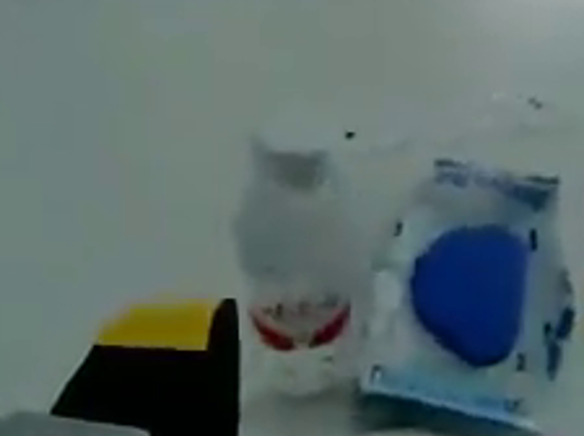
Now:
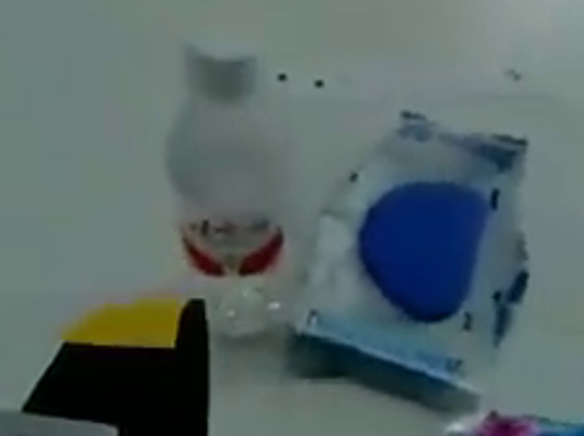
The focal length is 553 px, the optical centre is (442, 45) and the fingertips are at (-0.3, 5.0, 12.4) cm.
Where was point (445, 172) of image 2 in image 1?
[483, 216]
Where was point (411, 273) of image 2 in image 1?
[463, 320]
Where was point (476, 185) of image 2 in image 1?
[514, 228]
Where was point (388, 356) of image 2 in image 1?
[451, 405]
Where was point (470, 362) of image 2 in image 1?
[529, 401]
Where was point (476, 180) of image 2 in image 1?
[514, 222]
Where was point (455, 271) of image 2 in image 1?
[505, 313]
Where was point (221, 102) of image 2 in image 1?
[293, 189]
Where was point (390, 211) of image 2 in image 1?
[437, 259]
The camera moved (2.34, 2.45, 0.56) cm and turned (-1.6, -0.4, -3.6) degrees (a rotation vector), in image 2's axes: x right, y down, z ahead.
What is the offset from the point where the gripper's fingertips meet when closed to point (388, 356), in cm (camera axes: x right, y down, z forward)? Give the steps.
Match in image 1: (451, 405)
Lens distortion: too large to triangulate
Estimated depth ≈ 25.6 cm
Right of the camera ≈ -2.8 cm
Down from the camera ≈ 16.3 cm
From the fingertips = (right, down, depth) - fingertips = (-2.8, 16.3, 25.6) - (-0.3, 5.0, 12.4) = (-2.5, 11.3, 13.2) cm
Between the fingers? no
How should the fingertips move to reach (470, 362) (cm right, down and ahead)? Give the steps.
Match in image 1: (529, 401)
Lens distortion: too large to triangulate
Estimated depth ≈ 27.0 cm
Right of the camera ≈ 1.6 cm
Down from the camera ≈ 17.5 cm
From the fingertips = (right, down, depth) - fingertips = (1.6, 17.5, 27.0) - (-0.3, 5.0, 12.4) = (1.9, 12.5, 14.6) cm
Between the fingers? no
